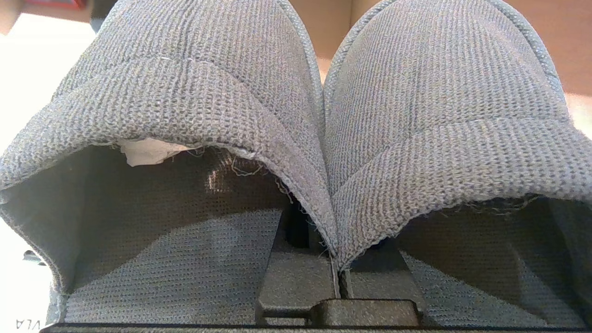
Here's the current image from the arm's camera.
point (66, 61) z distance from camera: 71.9 cm.
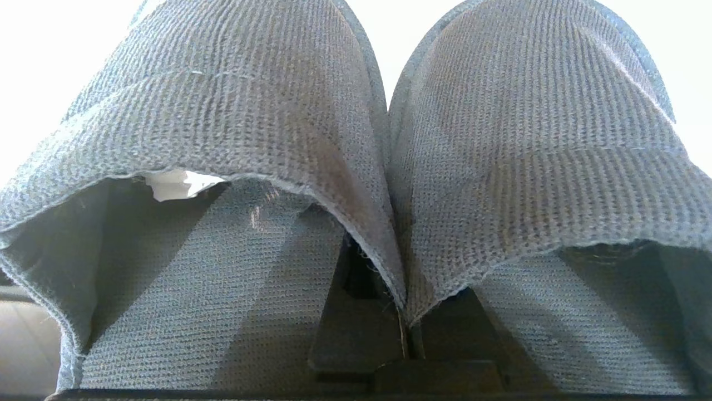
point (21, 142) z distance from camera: 44.6 cm.
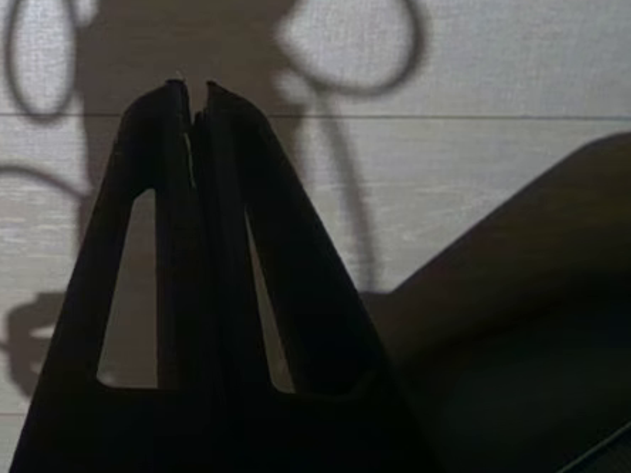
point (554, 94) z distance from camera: 50.7 cm.
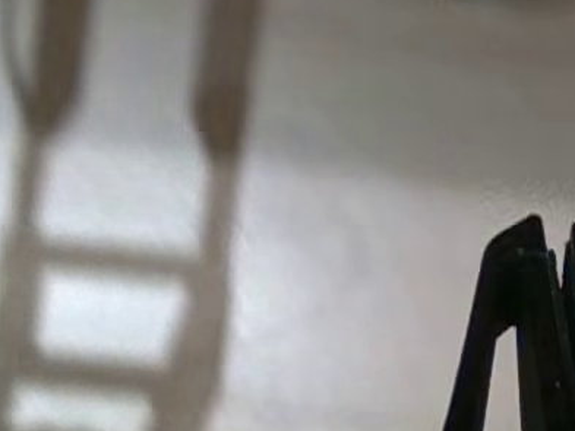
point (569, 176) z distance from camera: 44.5 cm.
